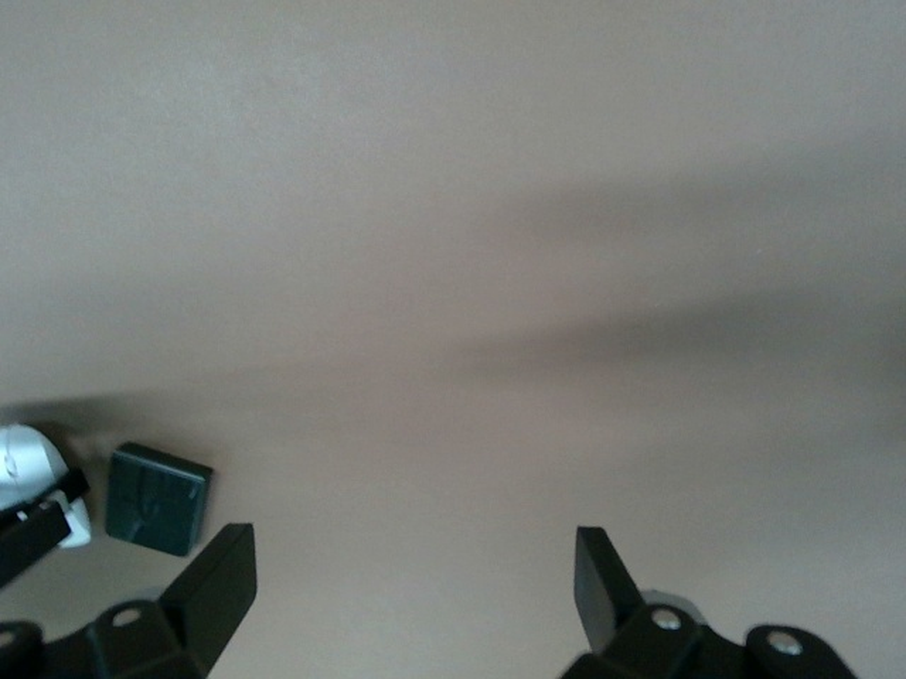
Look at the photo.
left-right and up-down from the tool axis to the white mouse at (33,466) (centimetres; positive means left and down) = [29.9, 5.9]
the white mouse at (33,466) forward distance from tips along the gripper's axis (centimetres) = 23.3
